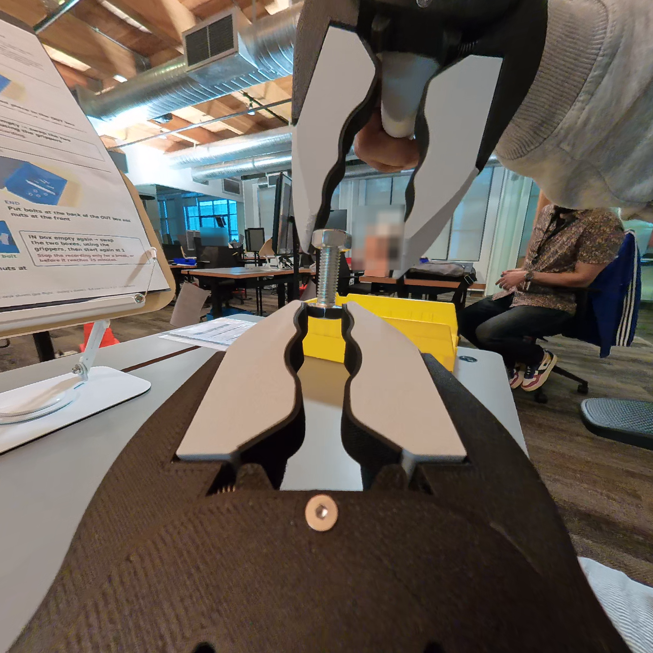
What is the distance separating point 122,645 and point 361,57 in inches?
7.08

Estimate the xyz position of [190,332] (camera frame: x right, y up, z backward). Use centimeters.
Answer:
(-34.3, -1.5, -69.2)

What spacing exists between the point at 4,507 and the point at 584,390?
2681mm

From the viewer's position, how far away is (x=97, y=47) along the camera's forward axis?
334.1 cm

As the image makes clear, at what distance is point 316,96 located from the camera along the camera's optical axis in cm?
12.0

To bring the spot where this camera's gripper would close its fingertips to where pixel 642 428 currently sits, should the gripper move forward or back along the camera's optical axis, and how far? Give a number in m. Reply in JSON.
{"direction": "forward", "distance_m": 0.132}

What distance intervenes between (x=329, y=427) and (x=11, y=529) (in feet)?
0.90

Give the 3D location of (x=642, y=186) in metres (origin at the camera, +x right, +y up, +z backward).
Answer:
(0.245, 0.109, -0.212)

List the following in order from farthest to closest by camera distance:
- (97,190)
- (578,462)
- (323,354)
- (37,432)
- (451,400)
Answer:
(578,462) > (323,354) > (97,190) > (37,432) > (451,400)

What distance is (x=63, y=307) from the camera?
29.3cm

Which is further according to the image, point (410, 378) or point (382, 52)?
point (382, 52)

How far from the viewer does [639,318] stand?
394.3cm

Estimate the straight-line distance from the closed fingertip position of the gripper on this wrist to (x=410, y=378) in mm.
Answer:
71

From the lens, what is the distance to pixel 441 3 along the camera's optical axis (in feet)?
0.35

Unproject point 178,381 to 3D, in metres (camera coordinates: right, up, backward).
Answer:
(-0.236, -0.088, -0.438)

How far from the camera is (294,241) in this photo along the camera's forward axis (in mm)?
1242

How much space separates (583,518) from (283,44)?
359.5 centimetres

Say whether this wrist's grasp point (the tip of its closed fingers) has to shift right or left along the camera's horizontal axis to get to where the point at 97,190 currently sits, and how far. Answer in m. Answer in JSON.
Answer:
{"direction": "left", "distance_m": 0.307}

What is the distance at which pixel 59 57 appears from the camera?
3.70m

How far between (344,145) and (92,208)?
0.40 metres

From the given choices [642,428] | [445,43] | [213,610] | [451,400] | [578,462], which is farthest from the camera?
[578,462]

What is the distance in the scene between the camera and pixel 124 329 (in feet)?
10.54

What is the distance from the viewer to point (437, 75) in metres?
0.11

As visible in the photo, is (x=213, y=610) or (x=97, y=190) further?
(x=97, y=190)

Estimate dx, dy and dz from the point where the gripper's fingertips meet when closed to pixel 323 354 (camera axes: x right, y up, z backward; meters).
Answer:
(-0.005, -0.064, -0.385)

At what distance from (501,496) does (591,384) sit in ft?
9.27

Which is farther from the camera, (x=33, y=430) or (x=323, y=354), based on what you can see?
(x=323, y=354)
